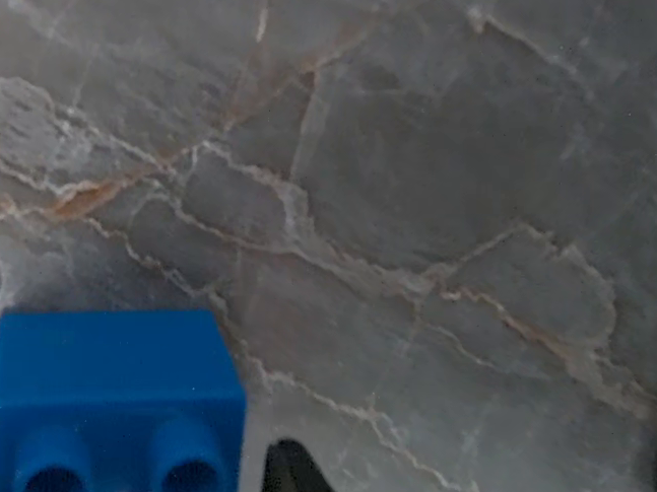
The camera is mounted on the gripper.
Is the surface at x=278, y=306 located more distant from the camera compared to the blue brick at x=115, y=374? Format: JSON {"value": true}
